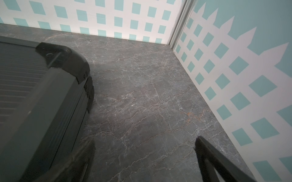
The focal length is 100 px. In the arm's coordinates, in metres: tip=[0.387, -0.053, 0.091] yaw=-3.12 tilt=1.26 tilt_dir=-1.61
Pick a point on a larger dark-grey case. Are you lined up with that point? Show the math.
Larger dark-grey case: pixel (23, 94)
Spot straight below the gripper: (133, 165)
Offset right in the image ≈ -0.107 m
Offset up in the image ≈ 0.024 m
Image right, in the arm's axes = (cos(yaw), sin(yaw)) = (cos(-3.12), sin(-3.12)) = (-1.000, -0.022)
Image up, in the arm's axes = (-sin(yaw), cos(yaw)) = (0.022, -1.000)
Move = offset right · image right + offset up · image up = -0.107 · (-1.000, -0.022) + 0.024 · (0.022, -1.000) = (0.108, -0.022) m
Goal = tip + move = (0.387, -0.053) + (0.108, -0.022) = (0.495, -0.075) m
Distance to move = √(0.108² + (-0.022)²) = 0.110 m
Lined up (within 0.02 m)? 0.110 ≥ 0.02, so no
